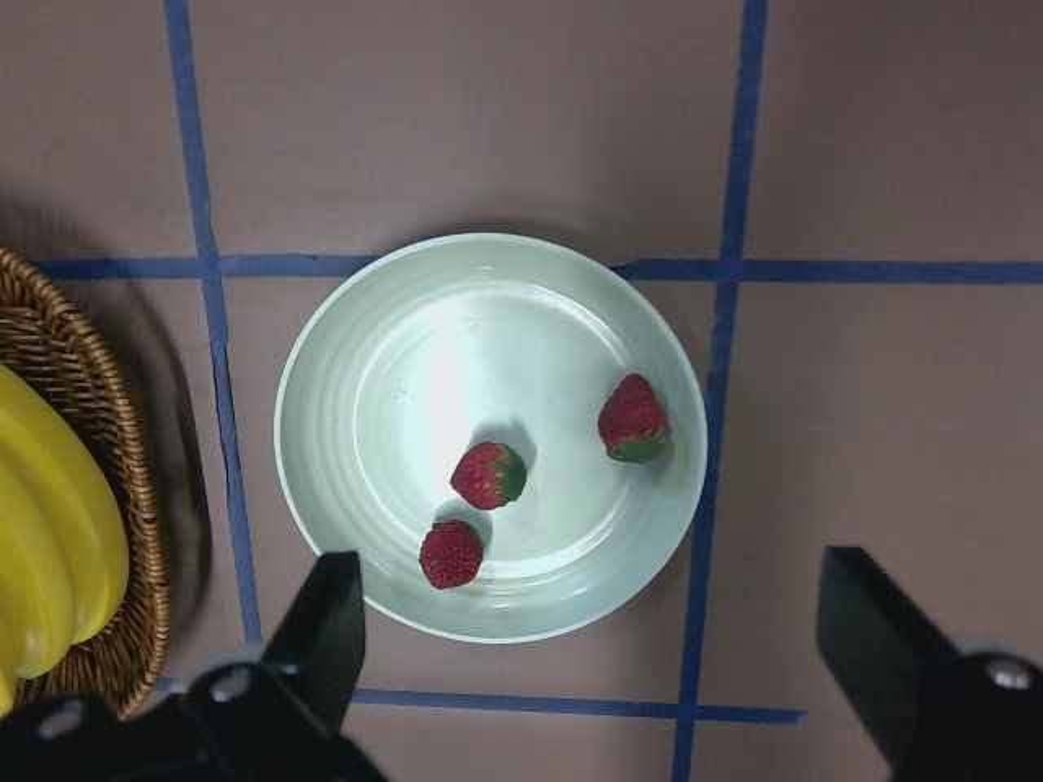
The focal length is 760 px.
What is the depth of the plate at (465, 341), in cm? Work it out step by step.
Actual size ≈ 19.4 cm
Opposite edges: (341, 286), (641, 586)
Size in the image = √((641 − 341)² + (586 − 286)²) = 424 px
Distance = focal length × actual size / size in the image = 760 × 19.4 / 424 = 34.8 cm
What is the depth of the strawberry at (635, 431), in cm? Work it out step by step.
Actual size ≈ 3.4 cm
Opposite edges: (614, 389), (649, 459)
Size in the image = √((649 − 614)² + (459 − 389)²) = 78 px
Distance = focal length × actual size / size in the image = 760 × 3.4 / 78 = 33.1 cm
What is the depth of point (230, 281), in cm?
35.2
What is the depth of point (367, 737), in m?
0.43
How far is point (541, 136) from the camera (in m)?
0.32
